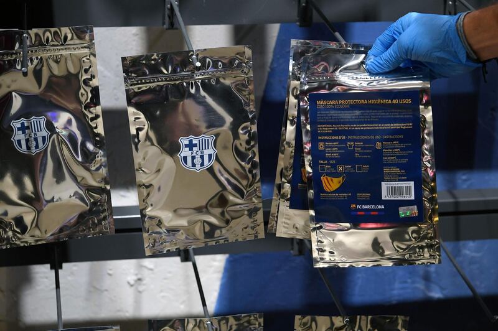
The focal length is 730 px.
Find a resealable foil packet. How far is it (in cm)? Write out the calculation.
Position in the image: (370, 234)
Edges: (348, 43), (385, 264)
Size in pixels = √((385 − 348)² + (264 − 43)²) = 224 px
Physical size ≈ 25.2 cm
Depth = focal length × physical size / size in pixels = 730 × 25.2 / 224 = 82.1 cm
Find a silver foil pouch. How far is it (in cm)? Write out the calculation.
Position in the image: (368, 161)
Edges: (346, 43), (385, 264)
Size in pixels = √((385 − 346)² + (264 − 43)²) = 224 px
Physical size ≈ 25.0 cm
Depth = focal length × physical size / size in pixels = 730 × 25.0 / 224 = 81.5 cm
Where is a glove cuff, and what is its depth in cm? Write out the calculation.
Position in the image: (464, 38)
Edges: (460, 14), (472, 60)
Size in pixels = √((472 − 460)² + (60 − 14)²) = 48 px
Physical size ≈ 5.0 cm
Depth = focal length × physical size / size in pixels = 730 × 5.0 / 48 = 76.0 cm
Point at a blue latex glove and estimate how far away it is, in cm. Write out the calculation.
Position in the image: (421, 46)
Edges: (371, 47), (462, 46)
Size in pixels = √((462 − 371)² + (47 − 46)²) = 91 px
Physical size ≈ 9.8 cm
Depth = focal length × physical size / size in pixels = 730 × 9.8 / 91 = 78.6 cm
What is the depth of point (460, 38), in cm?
76.7
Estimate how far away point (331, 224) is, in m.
0.820
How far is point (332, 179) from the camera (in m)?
0.815
